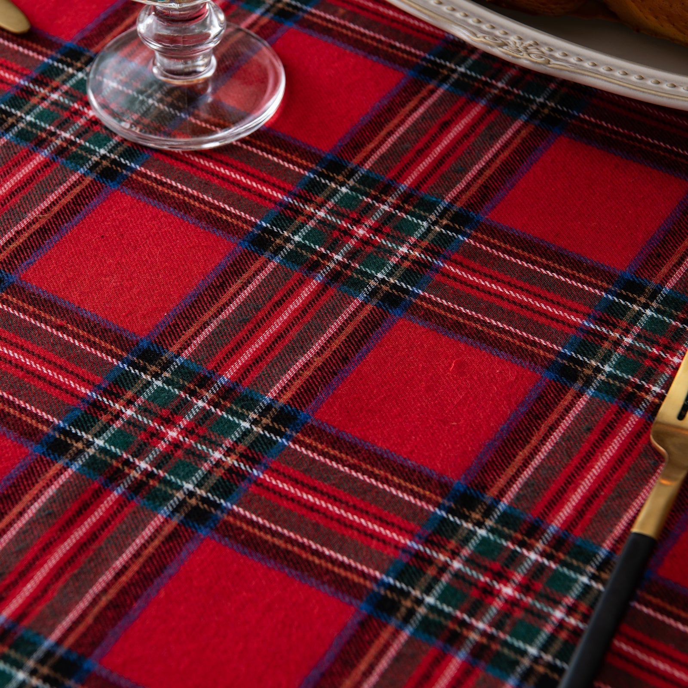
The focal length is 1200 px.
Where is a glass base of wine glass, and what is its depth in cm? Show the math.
Pixel: (190, 98)
Opposite edges: (88, 97), (284, 87)
Size in the image = sqrt((284 - 88)^2 + (97 - 87)^2) = 196 px
Actual size ≈ 7.4 cm
Distance = focal length * actual size / size in the image = 1200 * 7.4 / 196 = 45.3 cm
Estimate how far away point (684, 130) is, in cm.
45.0
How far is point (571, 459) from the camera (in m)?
0.370
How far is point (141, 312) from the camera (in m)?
0.399
